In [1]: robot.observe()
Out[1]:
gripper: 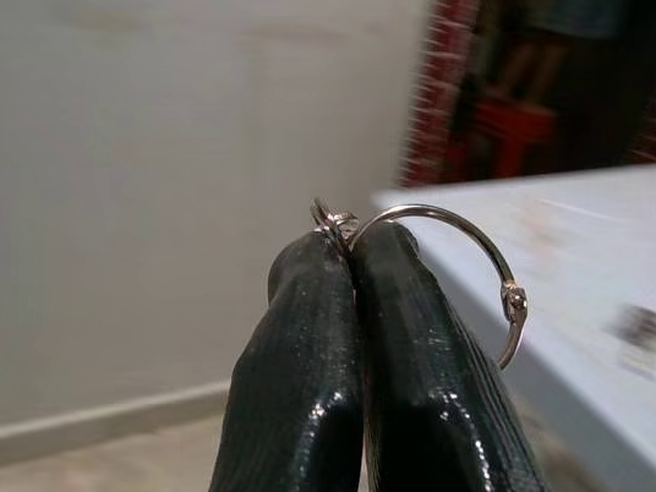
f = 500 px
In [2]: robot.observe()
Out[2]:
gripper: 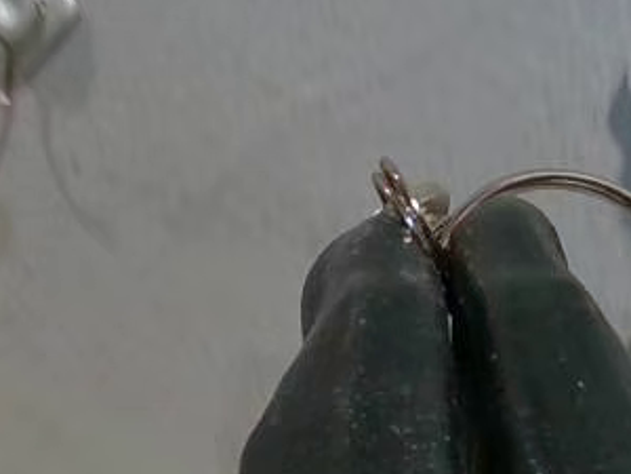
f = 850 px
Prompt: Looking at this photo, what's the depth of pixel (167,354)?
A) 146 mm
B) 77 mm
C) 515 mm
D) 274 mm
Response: D

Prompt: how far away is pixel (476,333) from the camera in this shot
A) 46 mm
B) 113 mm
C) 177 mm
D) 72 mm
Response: D

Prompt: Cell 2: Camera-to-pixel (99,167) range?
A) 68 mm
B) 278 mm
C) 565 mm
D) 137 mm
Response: B

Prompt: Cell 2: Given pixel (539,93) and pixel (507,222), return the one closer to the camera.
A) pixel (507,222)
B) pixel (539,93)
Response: A

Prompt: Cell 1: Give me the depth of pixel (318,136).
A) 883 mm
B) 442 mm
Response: A

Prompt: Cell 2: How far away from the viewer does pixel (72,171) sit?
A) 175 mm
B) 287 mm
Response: B

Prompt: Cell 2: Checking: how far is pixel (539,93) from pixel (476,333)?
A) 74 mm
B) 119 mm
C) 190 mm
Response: B

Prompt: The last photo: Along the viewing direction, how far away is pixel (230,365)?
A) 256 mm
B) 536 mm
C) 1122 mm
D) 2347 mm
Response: A

